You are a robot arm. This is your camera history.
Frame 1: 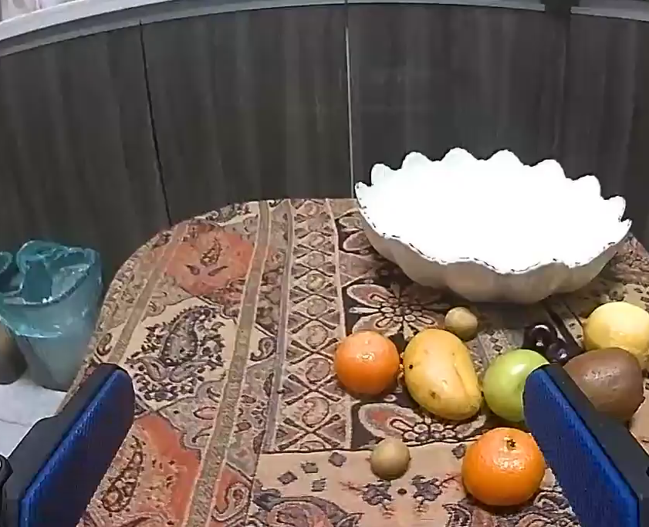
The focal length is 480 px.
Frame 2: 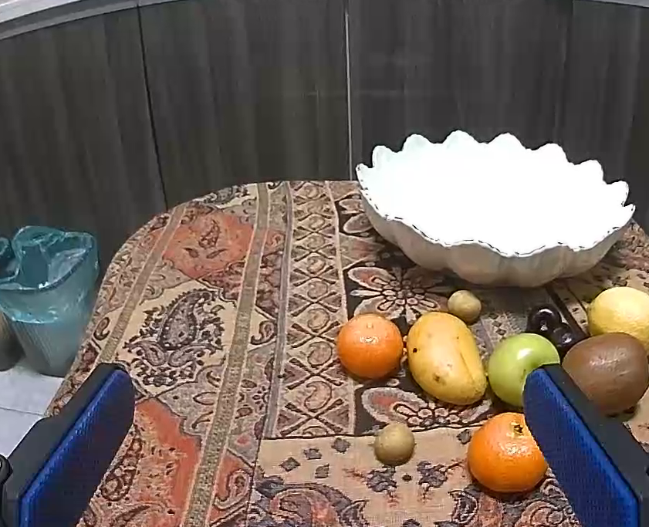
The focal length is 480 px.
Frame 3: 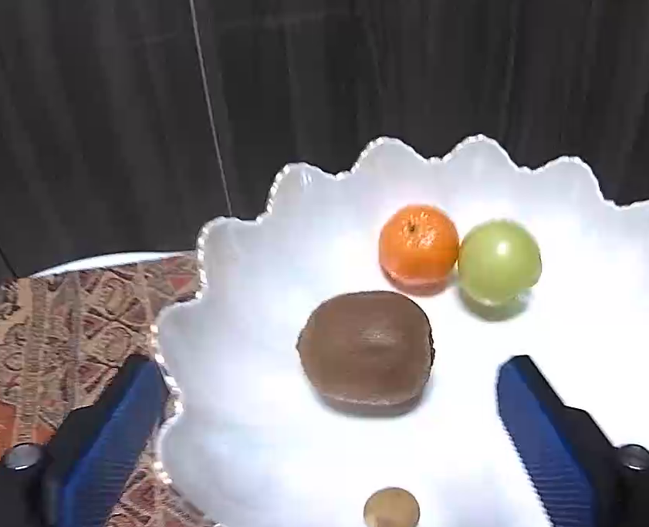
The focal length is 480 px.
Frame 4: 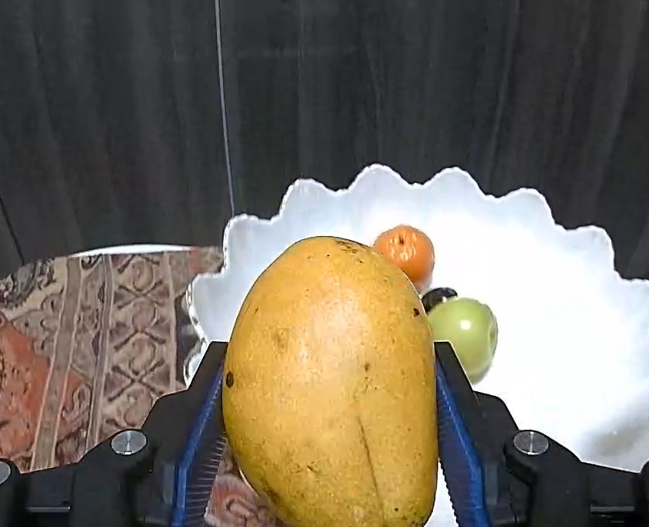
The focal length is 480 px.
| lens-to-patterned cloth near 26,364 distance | 281 mm. |
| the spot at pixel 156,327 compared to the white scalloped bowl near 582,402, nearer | The white scalloped bowl near 582,402. |
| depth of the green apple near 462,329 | 259 mm. |
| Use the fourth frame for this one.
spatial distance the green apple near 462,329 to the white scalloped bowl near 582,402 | 94 mm. |
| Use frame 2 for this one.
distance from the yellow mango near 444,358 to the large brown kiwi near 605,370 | 105 mm. |
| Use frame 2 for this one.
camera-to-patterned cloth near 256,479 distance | 251 mm. |
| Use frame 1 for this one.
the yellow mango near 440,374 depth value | 299 mm. |
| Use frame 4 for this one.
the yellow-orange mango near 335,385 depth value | 90 mm. |
